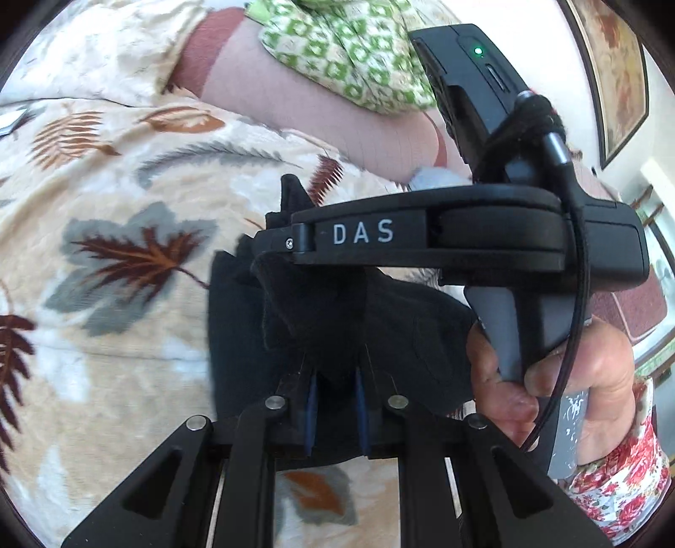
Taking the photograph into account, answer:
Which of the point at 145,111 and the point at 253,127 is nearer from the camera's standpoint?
the point at 145,111

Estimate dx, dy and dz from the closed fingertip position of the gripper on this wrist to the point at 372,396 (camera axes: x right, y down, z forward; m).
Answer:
(0.012, 0.003, -0.049)

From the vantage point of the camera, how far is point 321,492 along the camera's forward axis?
148 millimetres

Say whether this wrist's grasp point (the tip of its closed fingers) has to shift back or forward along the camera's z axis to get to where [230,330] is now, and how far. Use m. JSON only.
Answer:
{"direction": "forward", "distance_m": 0.049}

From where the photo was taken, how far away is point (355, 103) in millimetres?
466

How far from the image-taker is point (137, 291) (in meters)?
0.154

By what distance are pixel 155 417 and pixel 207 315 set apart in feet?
0.293

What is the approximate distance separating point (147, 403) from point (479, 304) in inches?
7.39

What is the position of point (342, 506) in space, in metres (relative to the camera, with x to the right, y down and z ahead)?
(0.005, 0.175, 0.148)

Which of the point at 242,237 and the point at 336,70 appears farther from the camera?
the point at 336,70

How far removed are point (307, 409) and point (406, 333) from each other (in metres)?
0.197

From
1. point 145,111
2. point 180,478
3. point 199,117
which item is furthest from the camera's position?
point 199,117

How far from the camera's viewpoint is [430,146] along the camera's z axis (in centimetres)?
64.1

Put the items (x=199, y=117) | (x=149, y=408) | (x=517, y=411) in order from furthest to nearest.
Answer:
(x=199, y=117), (x=149, y=408), (x=517, y=411)

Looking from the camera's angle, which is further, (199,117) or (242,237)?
(199,117)

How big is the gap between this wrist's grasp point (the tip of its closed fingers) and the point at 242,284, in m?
0.112

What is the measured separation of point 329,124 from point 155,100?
0.366m

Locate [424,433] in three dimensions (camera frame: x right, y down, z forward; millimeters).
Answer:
(25, 43, 62)

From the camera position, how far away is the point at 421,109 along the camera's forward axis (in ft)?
1.375

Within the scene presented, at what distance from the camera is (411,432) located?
0.063 meters

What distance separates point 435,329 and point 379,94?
447 millimetres

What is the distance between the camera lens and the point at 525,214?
0.041 metres

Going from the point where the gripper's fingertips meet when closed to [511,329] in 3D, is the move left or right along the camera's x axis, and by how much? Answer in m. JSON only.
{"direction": "right", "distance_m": 0.062}

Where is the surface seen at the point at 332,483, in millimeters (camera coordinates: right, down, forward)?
(-3, 155, 158)

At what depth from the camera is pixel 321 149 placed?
0.498m

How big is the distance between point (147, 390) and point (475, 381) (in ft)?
0.598

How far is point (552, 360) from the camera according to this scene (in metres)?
0.065
